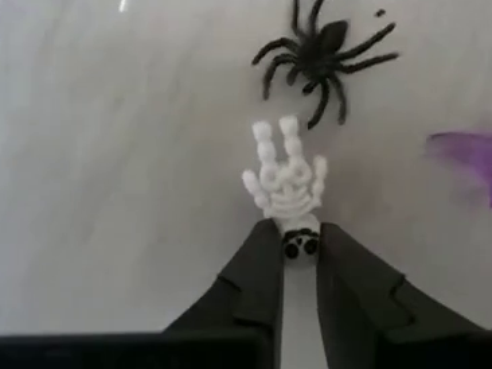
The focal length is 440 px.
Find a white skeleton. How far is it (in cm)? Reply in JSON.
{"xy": [285, 198], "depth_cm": 10.0}
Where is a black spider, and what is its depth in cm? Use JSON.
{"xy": [315, 57], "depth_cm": 9.9}
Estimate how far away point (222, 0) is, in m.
0.097
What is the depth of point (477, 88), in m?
0.104
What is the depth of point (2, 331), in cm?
10.1
